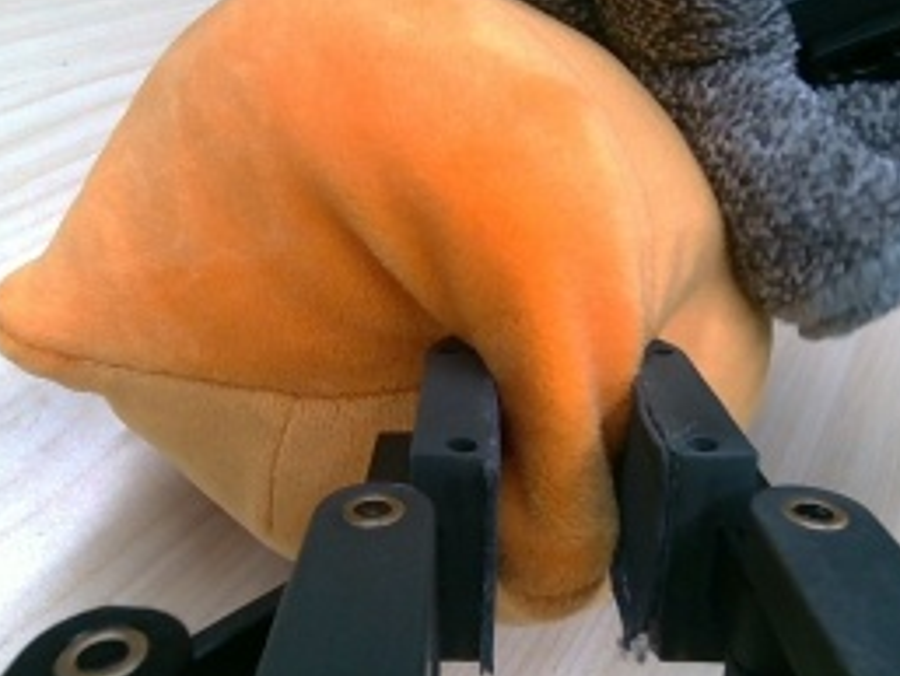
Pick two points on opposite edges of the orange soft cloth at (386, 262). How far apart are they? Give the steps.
Physical size ≈ 7.4 cm
Edges: (144, 88), (622, 431)
Size in pixels = √((622 − 144)² + (431 − 88)²) = 588 px
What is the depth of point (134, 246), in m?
0.100
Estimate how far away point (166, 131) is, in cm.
9.5
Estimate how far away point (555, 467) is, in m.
0.090
